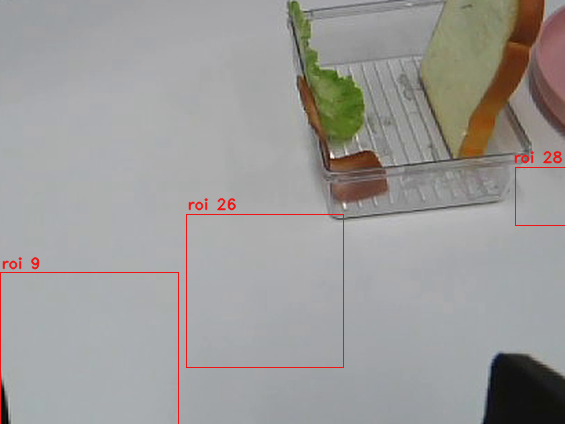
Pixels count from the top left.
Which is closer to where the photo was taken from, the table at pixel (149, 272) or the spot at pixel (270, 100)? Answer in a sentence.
Between the table at pixel (149, 272) and the spot at pixel (270, 100), the lens is nearest to the table at pixel (149, 272).
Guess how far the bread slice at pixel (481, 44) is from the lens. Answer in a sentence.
By my estimate, the bread slice at pixel (481, 44) is 464 mm from the camera.
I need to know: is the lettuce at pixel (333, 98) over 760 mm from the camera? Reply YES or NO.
NO
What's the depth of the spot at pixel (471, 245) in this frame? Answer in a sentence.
The spot at pixel (471, 245) appears at a camera distance of 456 mm.
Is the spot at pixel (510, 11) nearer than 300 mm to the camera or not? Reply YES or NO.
NO
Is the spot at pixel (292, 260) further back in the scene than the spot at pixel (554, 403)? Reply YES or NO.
YES
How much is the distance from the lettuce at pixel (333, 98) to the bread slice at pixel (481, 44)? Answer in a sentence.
The 3D distance between the lettuce at pixel (333, 98) and the bread slice at pixel (481, 44) comes to 104 mm.
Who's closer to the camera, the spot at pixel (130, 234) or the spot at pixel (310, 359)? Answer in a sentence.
Between the spot at pixel (130, 234) and the spot at pixel (310, 359), the lens is nearest to the spot at pixel (310, 359).
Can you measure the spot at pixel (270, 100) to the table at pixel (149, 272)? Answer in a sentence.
The segment joining the spot at pixel (270, 100) and the table at pixel (149, 272) has a length of 192 mm.
